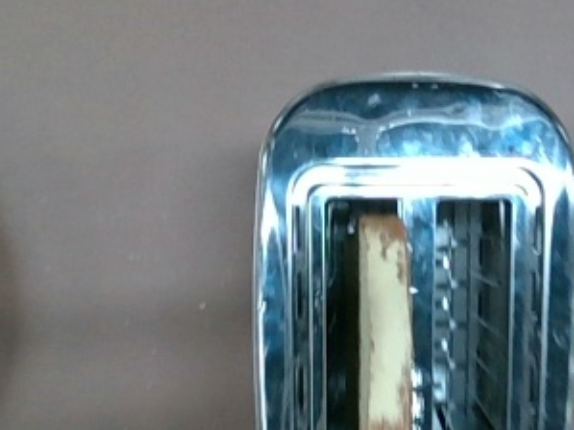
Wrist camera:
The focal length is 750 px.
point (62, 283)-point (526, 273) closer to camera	point (526, 273)
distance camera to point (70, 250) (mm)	547
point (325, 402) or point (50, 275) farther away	point (50, 275)
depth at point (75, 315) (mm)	547
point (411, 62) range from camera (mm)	523
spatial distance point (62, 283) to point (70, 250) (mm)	24
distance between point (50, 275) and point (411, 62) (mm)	294
